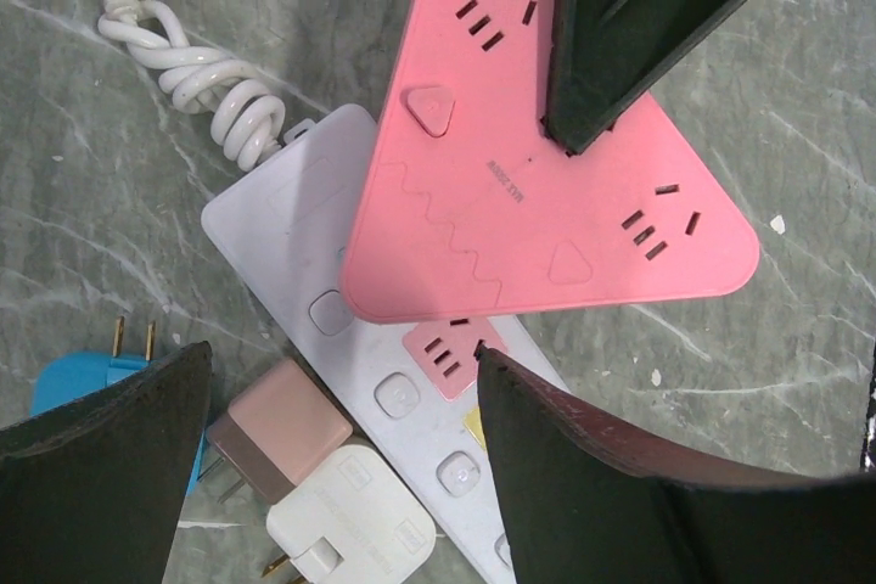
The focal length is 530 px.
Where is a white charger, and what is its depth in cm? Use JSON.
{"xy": [352, 528], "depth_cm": 22.0}
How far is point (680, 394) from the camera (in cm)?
26.6
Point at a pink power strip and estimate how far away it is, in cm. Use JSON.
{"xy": [506, 228], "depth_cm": 16.5}
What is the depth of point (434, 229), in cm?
16.6
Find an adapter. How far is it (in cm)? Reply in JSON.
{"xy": [280, 428], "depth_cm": 20.4}
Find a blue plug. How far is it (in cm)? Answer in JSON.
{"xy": [79, 374], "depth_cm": 20.0}
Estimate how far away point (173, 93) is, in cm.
20.5
